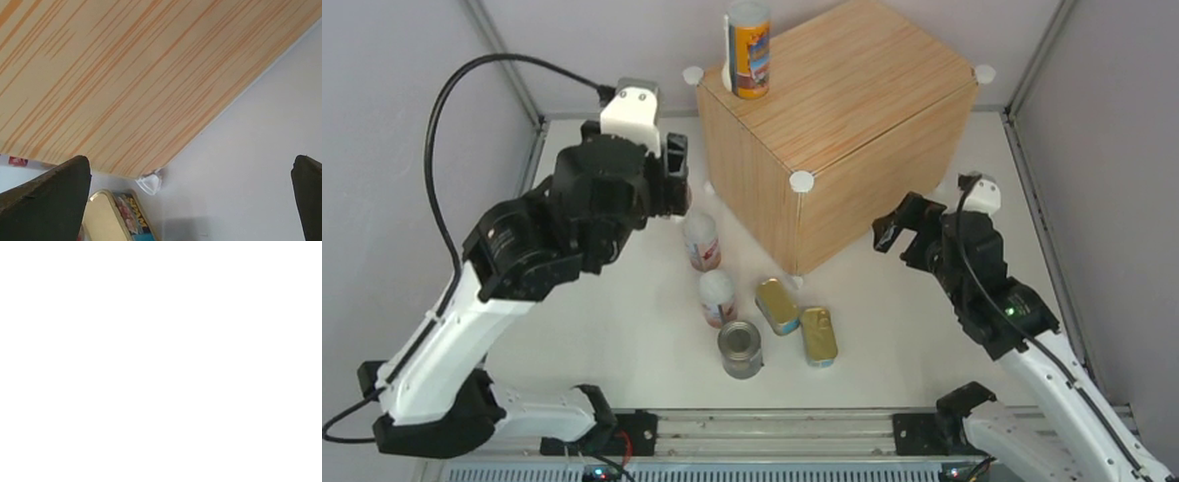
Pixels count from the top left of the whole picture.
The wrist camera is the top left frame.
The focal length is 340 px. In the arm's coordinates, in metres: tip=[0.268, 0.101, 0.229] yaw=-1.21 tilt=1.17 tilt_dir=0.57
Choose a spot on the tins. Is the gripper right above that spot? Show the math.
Tins: at (115, 231)
Going straight down, the gripper lands at: (288, 186)
Offset right in the image ≈ -0.178 m
Offset up in the image ≈ -0.047 m
Image right, in the arm's axes = (cos(yaw), sin(yaw)) = (cos(-1.21), sin(-1.21)) = (0.353, -0.936)
Image up, in the arm's axes = (-sin(yaw), cos(yaw)) = (0.936, 0.353)
Move = offset right × image right + offset up × image up = -0.178 × (0.353, -0.936) + (-0.047) × (0.936, 0.353) = (-0.107, 0.150) m
Target = tip + move = (0.268, 0.101) + (-0.107, 0.150) = (0.161, 0.251) m
Distance to move = √((-0.107)² + 0.150²) = 0.184 m
Lined up (within 0.02 m)? 0.184 ≥ 0.02, so no
